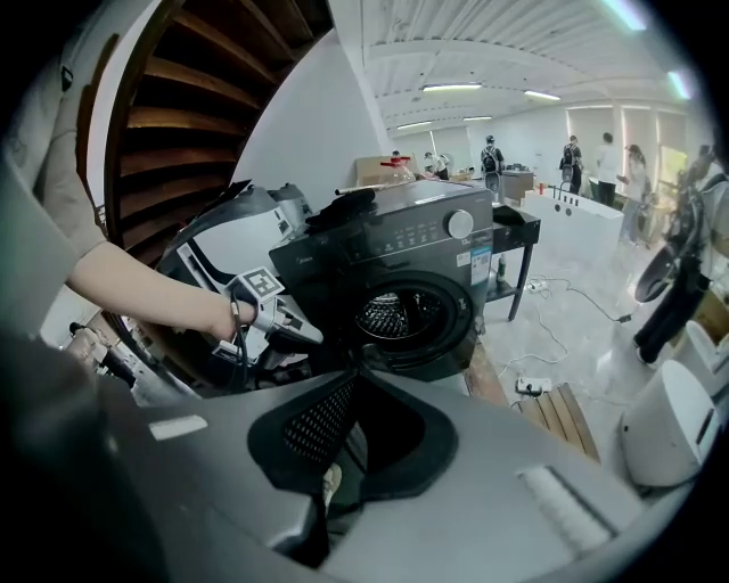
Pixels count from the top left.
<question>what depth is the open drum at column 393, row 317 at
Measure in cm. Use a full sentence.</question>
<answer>Seen from the camera, the open drum at column 393, row 317 lies at a depth of 93.5cm.</answer>
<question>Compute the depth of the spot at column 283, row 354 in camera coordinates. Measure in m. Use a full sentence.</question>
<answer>The range from the camera to the spot at column 283, row 354 is 0.295m.</answer>
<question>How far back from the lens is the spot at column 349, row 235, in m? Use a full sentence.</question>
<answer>The camera is separated from the spot at column 349, row 235 by 0.381m.</answer>
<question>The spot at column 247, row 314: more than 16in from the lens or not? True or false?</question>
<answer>False.</answer>
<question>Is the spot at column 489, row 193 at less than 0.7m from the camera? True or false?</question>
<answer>True.</answer>
